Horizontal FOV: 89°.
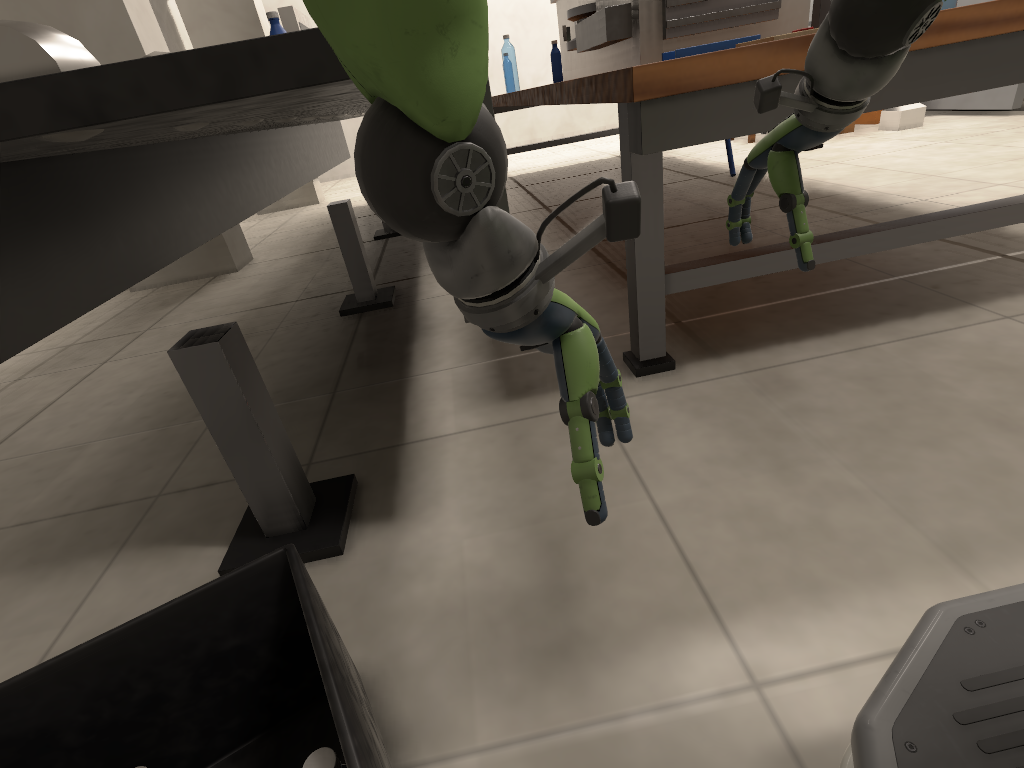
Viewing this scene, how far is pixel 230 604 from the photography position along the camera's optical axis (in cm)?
67.2

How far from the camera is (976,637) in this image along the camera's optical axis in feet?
1.60

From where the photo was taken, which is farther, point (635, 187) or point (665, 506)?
point (665, 506)

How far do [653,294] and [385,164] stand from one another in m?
1.27

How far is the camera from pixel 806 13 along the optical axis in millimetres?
2516

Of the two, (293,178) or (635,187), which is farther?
(293,178)

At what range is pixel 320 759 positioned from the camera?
1.688ft

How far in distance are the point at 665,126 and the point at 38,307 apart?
143.5cm

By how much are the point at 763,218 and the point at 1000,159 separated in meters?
1.59

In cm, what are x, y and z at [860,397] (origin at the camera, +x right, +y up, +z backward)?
(84.9, -3.3, -126.5)

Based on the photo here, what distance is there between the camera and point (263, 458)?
3.368ft

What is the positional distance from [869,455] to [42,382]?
121.13 inches

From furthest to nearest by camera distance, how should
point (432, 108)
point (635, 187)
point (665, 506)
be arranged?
point (665, 506), point (635, 187), point (432, 108)

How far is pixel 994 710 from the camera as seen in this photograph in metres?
0.43

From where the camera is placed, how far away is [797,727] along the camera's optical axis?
0.68 meters

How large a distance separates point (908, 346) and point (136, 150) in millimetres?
2415

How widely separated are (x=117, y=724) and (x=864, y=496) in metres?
1.24

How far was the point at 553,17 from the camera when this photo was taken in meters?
8.05

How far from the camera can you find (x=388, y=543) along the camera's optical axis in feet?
3.57

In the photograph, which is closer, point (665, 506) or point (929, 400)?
point (665, 506)

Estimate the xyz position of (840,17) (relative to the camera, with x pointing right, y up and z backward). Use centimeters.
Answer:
(27.0, 30.1, -42.7)

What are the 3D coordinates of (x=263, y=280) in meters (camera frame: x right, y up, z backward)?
(-1.581, 0.658, -3.303)

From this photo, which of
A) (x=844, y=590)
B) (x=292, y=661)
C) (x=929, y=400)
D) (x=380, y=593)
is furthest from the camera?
(x=929, y=400)
